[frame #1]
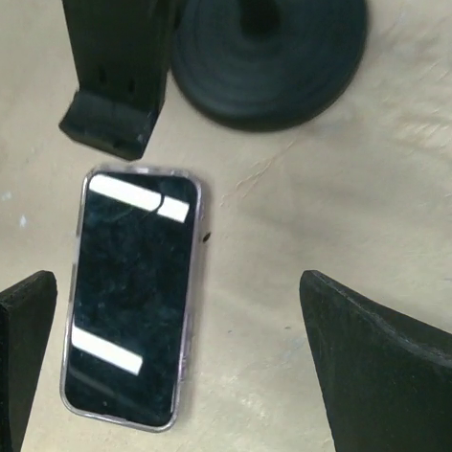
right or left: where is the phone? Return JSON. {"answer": "left"}
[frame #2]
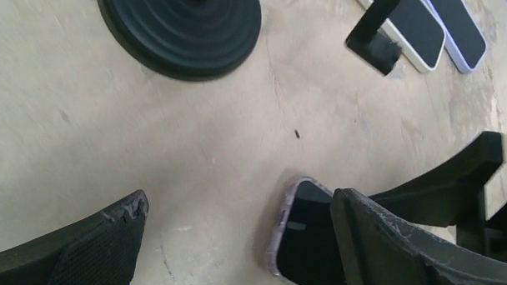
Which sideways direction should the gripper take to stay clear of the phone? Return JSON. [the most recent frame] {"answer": "left"}
